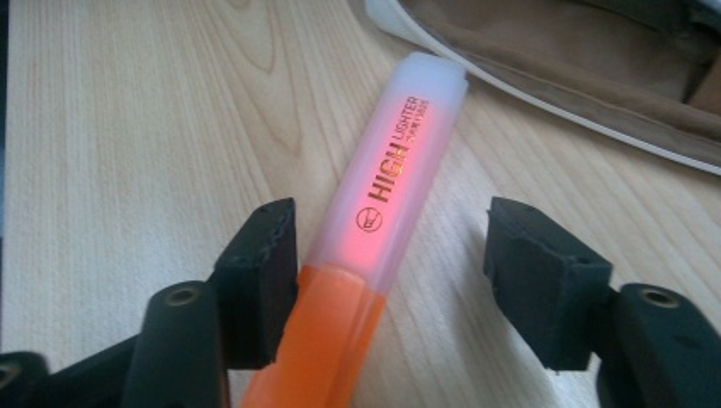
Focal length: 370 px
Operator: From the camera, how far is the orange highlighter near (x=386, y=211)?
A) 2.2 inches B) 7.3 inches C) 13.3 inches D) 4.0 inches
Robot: D
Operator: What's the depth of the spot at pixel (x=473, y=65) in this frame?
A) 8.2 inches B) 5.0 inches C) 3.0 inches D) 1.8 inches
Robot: B
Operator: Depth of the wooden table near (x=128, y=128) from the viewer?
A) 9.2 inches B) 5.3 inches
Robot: B
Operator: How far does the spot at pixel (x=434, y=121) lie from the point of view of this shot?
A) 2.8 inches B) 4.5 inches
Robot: B
